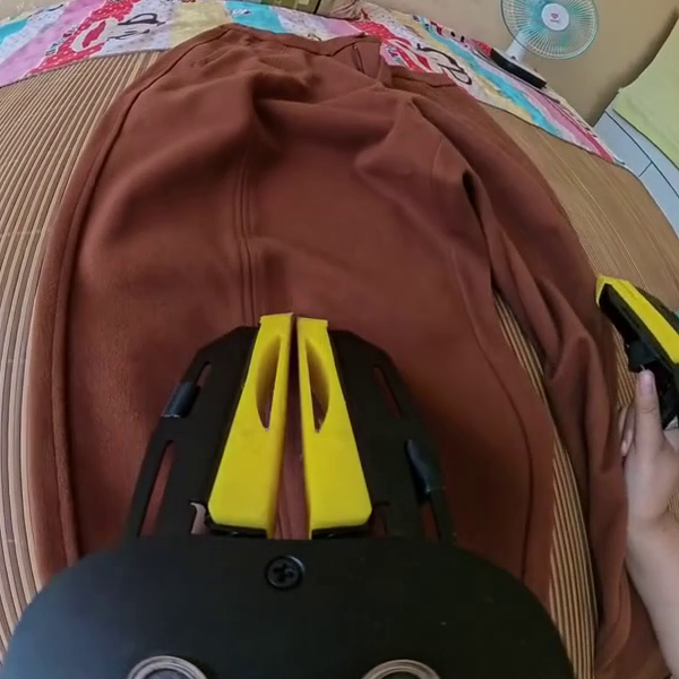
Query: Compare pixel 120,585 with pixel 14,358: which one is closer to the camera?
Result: Pixel 120,585.
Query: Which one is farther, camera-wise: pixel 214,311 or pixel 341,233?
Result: Pixel 341,233.
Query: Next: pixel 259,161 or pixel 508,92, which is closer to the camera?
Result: Pixel 259,161.
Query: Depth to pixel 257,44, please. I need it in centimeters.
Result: 31.4 cm.
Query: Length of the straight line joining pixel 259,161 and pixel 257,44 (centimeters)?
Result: 30.0 cm.
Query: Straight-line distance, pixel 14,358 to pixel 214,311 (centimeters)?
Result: 11.0 cm.
